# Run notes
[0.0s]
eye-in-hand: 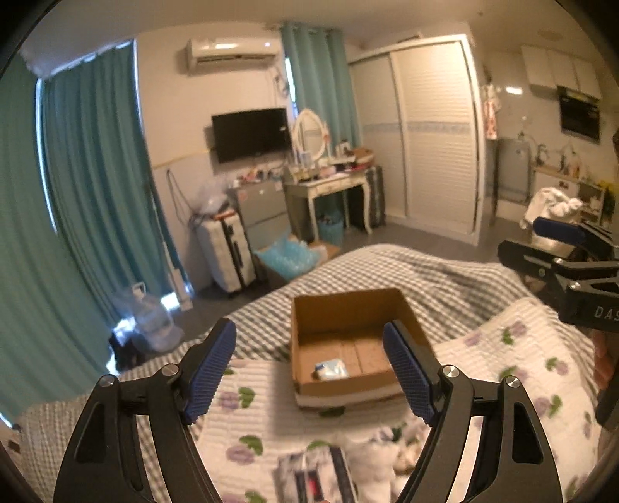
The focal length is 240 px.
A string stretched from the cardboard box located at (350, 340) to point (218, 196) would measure 1.55 meters.
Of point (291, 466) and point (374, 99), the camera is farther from point (374, 99).
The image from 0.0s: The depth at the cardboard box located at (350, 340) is 0.47 meters.
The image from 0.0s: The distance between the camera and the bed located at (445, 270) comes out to 0.57 meters.
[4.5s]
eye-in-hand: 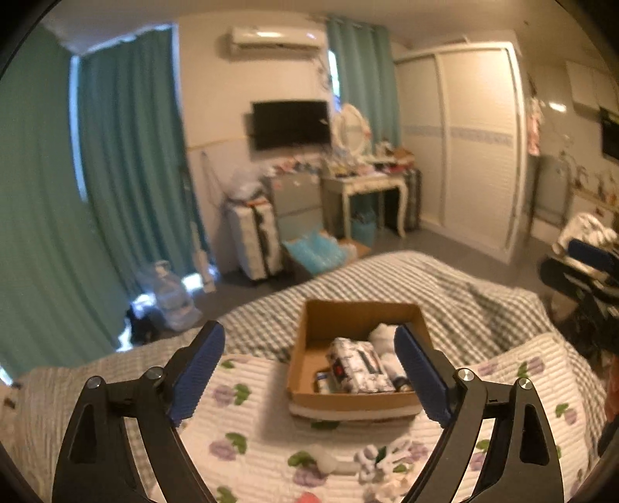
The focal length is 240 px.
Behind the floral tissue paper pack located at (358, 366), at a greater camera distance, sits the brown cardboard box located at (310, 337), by 0.12 meters.
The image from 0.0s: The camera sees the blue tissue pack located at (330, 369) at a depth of 0.40 meters.
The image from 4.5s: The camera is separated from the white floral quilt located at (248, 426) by 0.31 meters.
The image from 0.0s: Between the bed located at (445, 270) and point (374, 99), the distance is 2.44 meters.
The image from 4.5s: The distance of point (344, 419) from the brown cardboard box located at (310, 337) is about 0.19 meters.
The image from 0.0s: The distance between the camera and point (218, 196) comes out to 1.66 meters.
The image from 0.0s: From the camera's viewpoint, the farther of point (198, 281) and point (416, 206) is point (416, 206).
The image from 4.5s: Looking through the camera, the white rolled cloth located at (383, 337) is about 0.40 meters away.
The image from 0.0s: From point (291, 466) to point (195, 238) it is 1.95 meters.
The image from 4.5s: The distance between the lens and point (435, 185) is 2.22 meters.
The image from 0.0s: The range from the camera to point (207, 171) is 1.77 meters.
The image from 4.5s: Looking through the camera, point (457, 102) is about 1.54 meters away.
